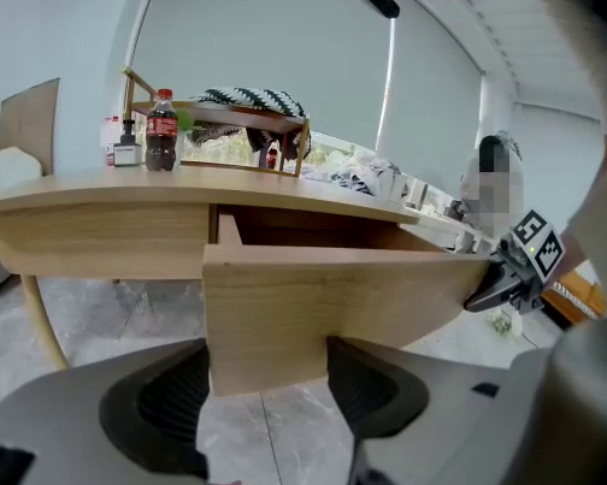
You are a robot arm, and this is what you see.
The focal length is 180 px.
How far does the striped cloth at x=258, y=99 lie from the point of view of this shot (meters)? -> 0.513
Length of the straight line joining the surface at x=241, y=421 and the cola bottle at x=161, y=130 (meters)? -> 0.621
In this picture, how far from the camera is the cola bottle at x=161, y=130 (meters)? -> 0.241
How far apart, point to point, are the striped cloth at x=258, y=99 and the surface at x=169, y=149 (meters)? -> 0.403
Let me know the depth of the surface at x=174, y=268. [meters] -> 0.207
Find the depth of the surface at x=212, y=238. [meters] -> 0.214
